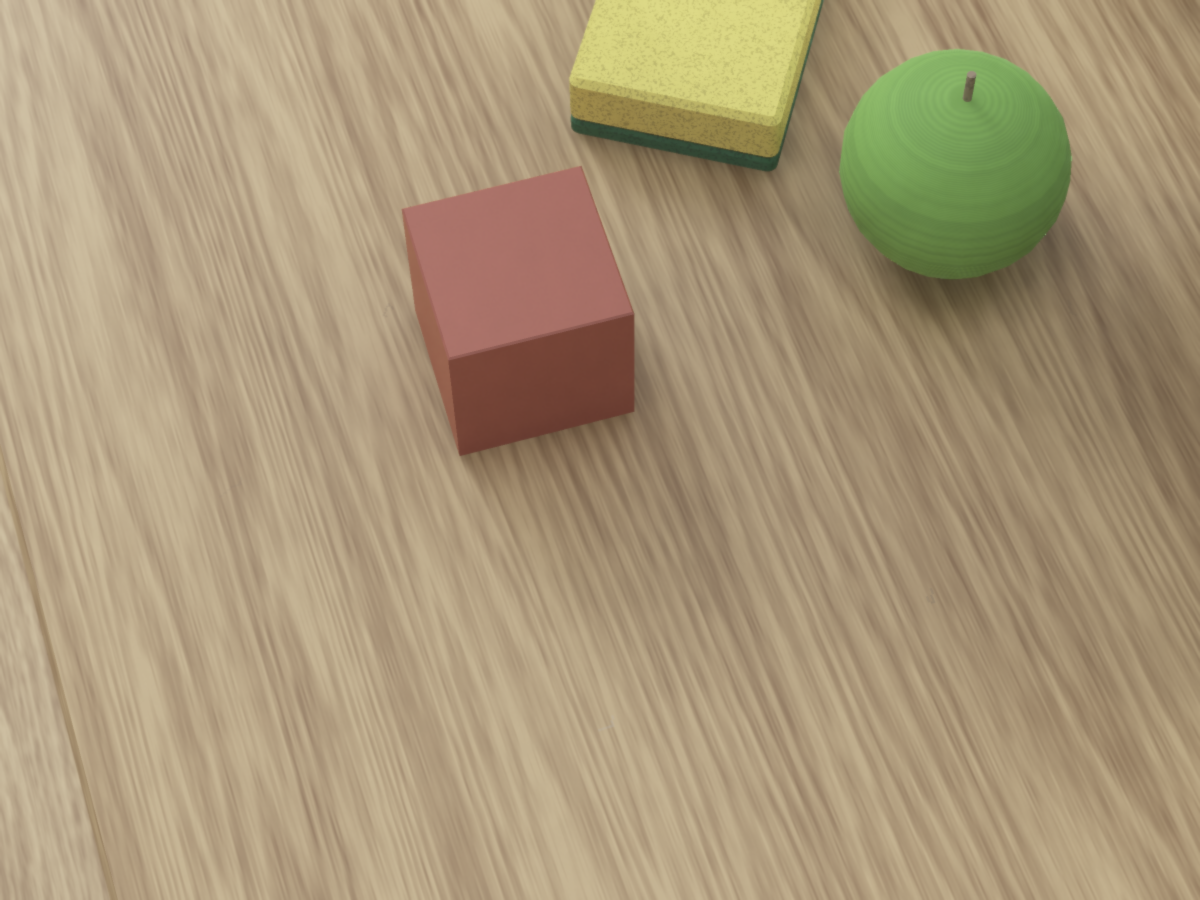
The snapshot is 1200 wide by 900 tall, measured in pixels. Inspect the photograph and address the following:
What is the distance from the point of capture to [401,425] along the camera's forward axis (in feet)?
2.258

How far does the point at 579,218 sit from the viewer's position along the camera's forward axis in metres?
0.662

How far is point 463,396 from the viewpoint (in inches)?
25.86

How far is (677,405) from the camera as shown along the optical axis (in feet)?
2.266

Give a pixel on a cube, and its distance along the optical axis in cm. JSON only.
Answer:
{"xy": [521, 309], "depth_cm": 64.7}

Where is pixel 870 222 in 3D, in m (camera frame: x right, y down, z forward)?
(0.074, -0.063, 0.684)

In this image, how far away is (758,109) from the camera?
28.01 inches

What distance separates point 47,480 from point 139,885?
122 mm

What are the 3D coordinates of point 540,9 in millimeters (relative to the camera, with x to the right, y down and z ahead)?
(-18, -135, 763)

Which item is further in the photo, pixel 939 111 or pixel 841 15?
pixel 841 15

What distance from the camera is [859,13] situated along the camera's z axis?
0.761 m

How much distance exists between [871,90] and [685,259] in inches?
2.86

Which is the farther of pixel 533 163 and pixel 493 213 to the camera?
pixel 533 163

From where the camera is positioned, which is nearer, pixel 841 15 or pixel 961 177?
pixel 961 177

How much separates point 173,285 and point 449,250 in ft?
0.327

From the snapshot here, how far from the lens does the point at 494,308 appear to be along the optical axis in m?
0.647

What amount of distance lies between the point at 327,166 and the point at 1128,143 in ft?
0.776

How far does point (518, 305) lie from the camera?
64.8cm
